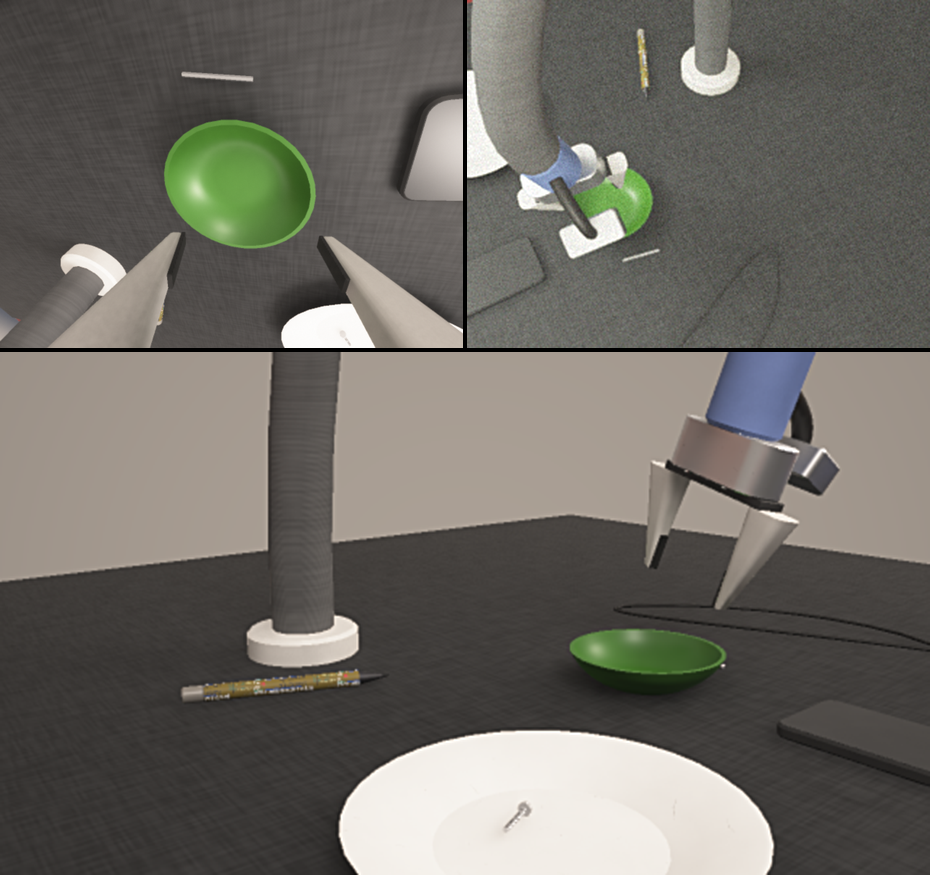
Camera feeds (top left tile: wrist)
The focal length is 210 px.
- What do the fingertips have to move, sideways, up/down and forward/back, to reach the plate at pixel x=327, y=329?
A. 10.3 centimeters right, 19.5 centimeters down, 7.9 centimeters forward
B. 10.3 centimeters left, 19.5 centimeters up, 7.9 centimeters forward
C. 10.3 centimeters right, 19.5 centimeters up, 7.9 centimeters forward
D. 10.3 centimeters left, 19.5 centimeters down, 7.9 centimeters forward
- A.
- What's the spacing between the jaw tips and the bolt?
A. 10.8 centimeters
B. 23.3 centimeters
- B.
